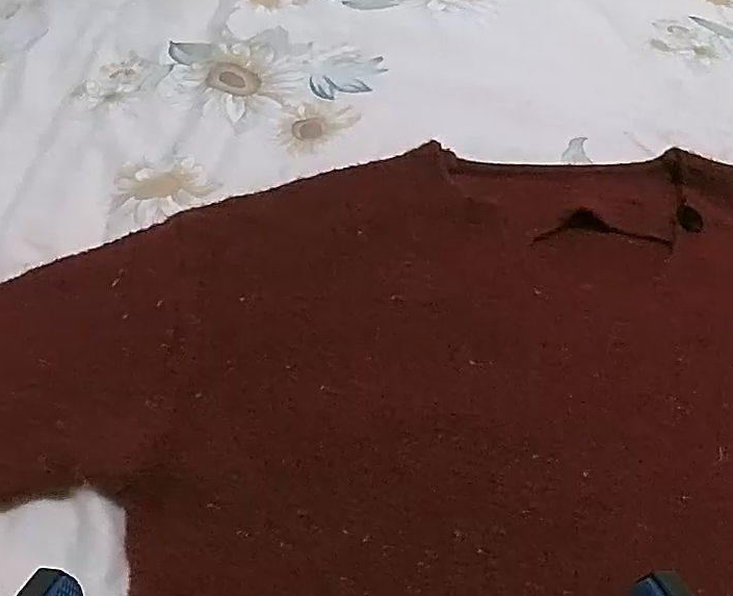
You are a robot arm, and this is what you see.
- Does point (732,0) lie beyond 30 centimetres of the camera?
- Yep
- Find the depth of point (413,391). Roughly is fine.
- Around 30 centimetres
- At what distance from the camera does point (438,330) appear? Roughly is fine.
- Around 32 centimetres
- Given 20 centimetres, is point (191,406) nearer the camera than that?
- Nope
